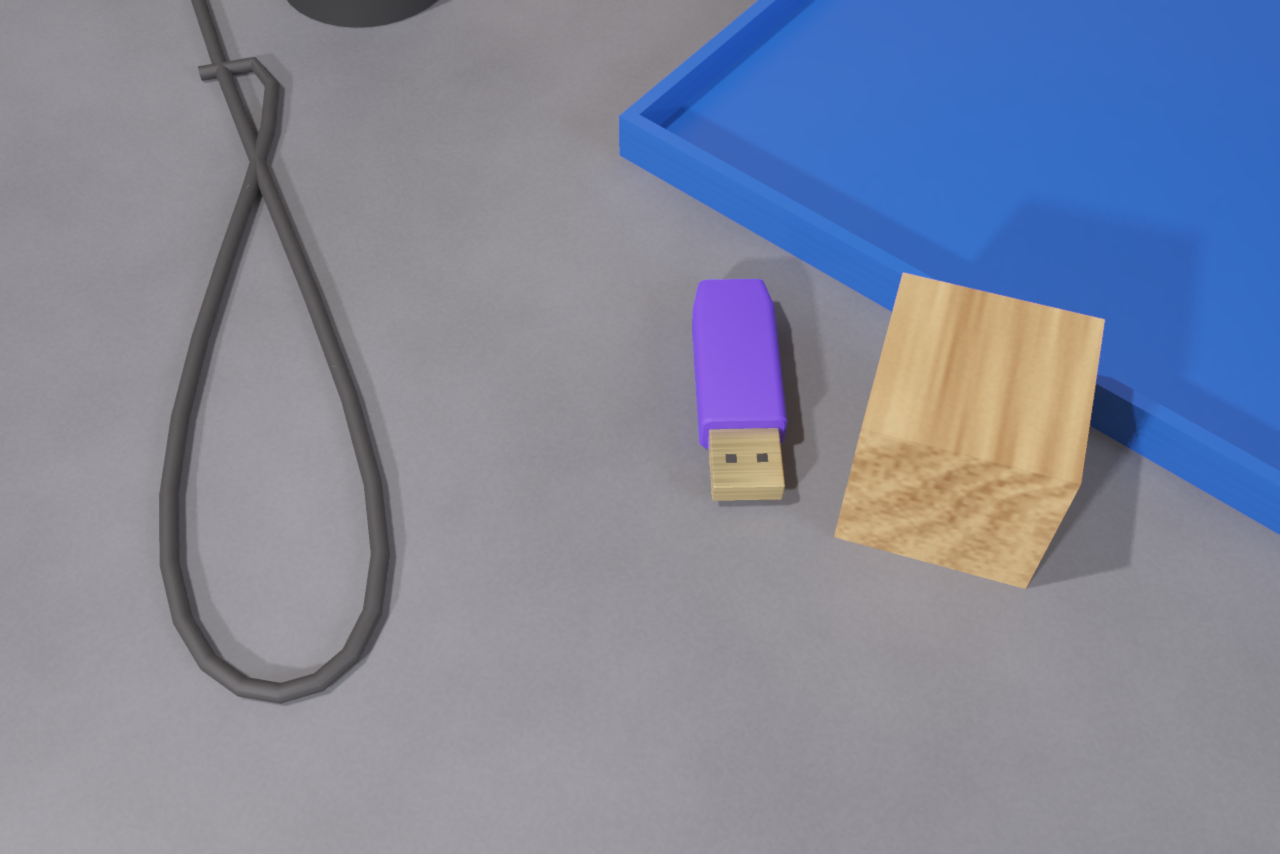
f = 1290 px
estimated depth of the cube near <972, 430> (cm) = 19
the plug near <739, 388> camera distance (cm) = 22
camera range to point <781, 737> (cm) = 20
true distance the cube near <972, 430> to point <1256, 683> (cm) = 6
